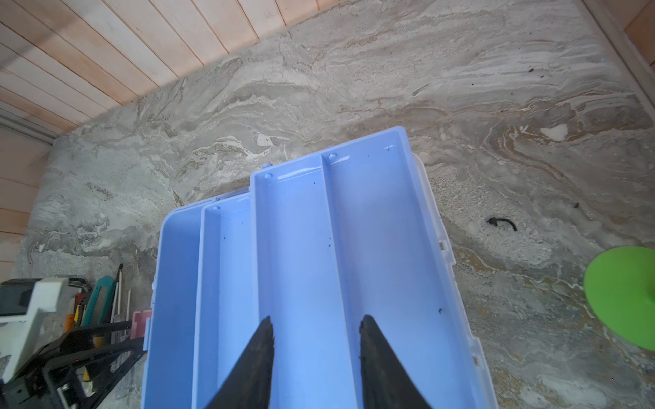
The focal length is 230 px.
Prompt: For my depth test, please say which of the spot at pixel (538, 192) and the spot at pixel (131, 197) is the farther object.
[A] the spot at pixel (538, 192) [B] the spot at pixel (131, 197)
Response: B

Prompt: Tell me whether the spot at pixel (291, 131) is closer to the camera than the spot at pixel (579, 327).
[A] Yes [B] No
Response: B

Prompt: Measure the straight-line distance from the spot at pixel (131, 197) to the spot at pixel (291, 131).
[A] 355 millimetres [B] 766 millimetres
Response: A

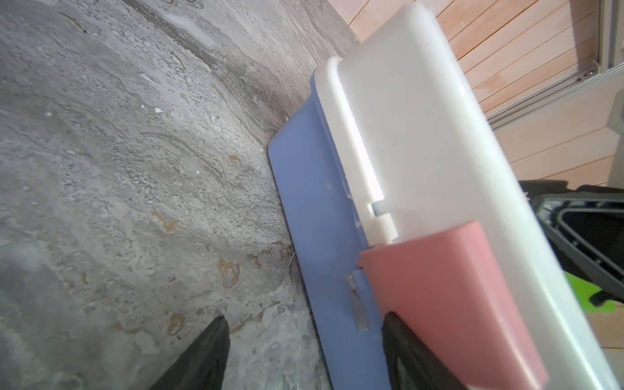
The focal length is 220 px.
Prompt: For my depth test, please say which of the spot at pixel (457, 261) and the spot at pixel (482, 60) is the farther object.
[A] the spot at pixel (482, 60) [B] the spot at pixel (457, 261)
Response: A

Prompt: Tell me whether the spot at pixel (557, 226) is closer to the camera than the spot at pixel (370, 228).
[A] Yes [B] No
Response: B

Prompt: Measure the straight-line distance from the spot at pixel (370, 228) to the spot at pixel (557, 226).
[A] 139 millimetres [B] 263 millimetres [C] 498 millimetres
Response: A

